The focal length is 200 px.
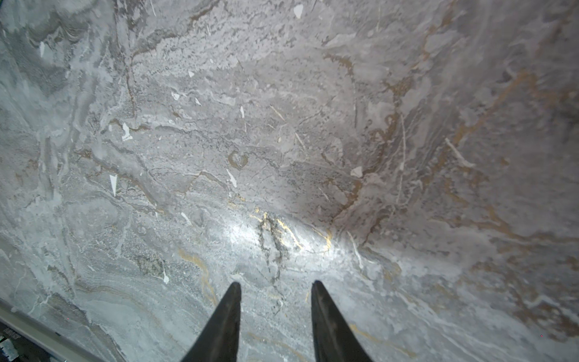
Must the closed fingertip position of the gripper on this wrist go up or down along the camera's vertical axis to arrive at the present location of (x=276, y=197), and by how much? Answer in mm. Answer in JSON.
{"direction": "up", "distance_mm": 38}

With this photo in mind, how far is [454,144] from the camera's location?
95mm

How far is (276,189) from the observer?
0.130 metres

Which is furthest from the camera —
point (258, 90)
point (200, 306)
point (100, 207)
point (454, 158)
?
point (100, 207)

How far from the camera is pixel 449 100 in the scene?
0.303 ft

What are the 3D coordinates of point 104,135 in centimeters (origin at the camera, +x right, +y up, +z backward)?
(-14.9, 3.4, -17.6)

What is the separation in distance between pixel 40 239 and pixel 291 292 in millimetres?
323

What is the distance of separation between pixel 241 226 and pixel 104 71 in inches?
6.33

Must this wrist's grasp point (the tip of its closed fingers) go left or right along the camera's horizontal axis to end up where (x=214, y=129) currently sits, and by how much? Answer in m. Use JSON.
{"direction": "left", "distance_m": 0.041}

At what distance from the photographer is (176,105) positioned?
0.144m

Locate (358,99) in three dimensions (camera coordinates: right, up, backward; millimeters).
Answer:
(43, 38, -105)

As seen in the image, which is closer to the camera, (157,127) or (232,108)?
(232,108)

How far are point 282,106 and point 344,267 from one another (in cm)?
9.8

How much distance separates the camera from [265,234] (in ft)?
0.454

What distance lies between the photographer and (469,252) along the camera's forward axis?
0.329 feet

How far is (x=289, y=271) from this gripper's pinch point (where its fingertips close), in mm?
45

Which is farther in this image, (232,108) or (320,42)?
(232,108)

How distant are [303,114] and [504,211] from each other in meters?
0.105

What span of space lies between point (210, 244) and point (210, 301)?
49 mm

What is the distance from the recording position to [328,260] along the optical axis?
12.6 centimetres

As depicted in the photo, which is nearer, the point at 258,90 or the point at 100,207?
the point at 258,90

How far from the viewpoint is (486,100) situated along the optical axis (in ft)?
0.289

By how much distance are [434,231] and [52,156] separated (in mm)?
333

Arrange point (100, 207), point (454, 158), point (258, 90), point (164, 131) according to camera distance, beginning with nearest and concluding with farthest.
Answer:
point (454, 158), point (258, 90), point (164, 131), point (100, 207)

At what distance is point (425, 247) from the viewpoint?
10.6cm

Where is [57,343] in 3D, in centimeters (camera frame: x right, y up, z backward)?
(-31.7, -22.6, -29.2)

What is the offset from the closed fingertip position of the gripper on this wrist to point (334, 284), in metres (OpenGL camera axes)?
(0.038, -0.013, -0.033)
